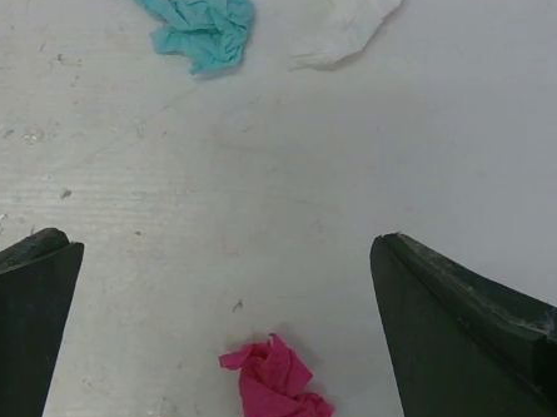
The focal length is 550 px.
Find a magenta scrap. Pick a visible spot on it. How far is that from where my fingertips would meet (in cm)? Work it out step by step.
Where the fingertips would meet: pixel (221, 240), depth ≈ 14.9 cm
Magenta scrap: pixel (275, 390), depth ≈ 26.0 cm
Forward = object depth - fingertip depth = 26.0 - 14.9 = 11.1 cm
Right of the fingertips ≈ 2.4 cm
Down from the fingertips ≈ 8.6 cm
Total distance = sqrt(forward^2 + right^2 + down^2) = sqrt(11.1^2 + 2.4^2 + 8.6^2) = 14.2 cm
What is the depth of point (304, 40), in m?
0.301
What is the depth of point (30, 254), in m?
0.116
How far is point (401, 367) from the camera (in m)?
0.124
